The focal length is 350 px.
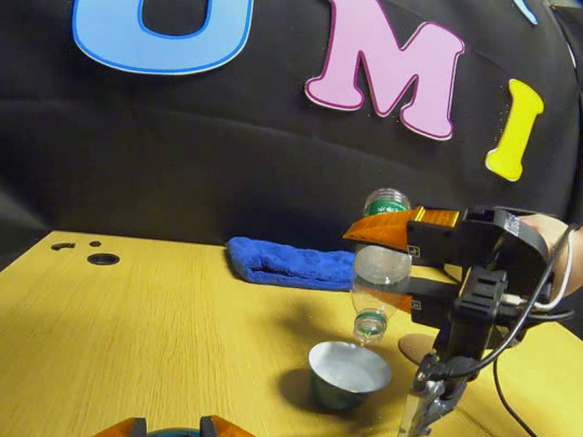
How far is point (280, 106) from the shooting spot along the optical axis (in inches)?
23.50

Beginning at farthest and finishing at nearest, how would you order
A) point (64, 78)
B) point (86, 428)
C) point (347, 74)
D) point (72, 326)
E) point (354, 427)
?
1. point (347, 74)
2. point (64, 78)
3. point (72, 326)
4. point (354, 427)
5. point (86, 428)

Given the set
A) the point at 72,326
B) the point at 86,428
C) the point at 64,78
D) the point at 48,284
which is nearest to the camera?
the point at 86,428

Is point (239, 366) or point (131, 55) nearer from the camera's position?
point (239, 366)

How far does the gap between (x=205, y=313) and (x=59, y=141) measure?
1.378ft

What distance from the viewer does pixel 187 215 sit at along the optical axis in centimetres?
65.4

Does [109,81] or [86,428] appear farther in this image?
[109,81]

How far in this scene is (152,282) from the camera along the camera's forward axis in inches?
19.08

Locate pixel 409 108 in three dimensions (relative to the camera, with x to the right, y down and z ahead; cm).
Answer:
(26.1, -25.6, 66.0)

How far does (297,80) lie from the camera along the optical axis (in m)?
0.584

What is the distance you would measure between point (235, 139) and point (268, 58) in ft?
0.589

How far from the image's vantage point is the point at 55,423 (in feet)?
0.577

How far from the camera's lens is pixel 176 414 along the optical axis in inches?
9.16

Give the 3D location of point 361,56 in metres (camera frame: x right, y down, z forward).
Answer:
(0.159, -0.344, 0.590)

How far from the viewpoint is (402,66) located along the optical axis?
61.6 cm

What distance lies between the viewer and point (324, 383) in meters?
0.271

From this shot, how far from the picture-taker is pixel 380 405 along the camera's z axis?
0.300 m

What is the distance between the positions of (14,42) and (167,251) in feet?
1.757

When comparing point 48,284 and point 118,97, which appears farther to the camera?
point 118,97

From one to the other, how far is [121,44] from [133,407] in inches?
22.17

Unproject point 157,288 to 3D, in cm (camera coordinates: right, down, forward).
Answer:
(-19.1, 11.4, 46.6)

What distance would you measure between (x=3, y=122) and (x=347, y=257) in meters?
0.740

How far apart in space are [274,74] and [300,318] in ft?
1.478
